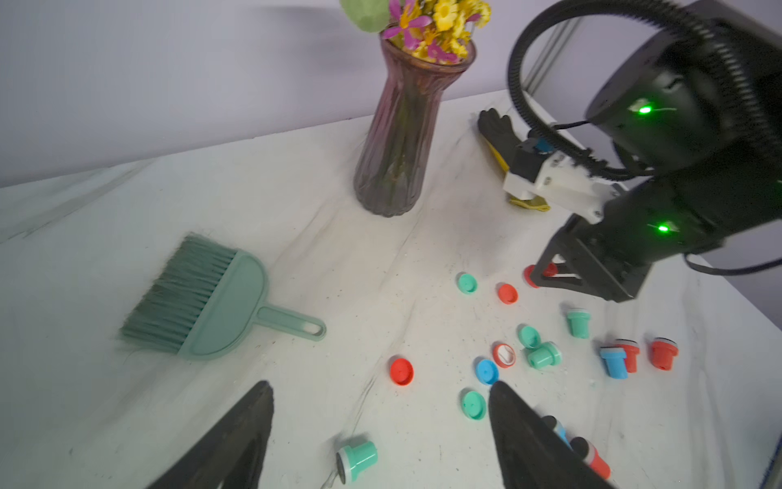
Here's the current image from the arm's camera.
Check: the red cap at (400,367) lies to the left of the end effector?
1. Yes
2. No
2
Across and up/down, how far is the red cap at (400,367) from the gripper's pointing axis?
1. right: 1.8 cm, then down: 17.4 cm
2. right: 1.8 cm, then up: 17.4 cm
1
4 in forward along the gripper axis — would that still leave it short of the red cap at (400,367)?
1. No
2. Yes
2
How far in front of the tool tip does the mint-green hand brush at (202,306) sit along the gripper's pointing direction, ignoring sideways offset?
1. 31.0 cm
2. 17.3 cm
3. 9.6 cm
2
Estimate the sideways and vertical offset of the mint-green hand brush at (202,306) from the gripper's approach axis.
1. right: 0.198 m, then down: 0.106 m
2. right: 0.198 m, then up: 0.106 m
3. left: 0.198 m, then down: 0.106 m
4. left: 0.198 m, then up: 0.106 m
3
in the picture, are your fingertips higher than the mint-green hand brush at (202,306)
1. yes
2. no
2
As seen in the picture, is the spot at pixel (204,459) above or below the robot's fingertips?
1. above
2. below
2
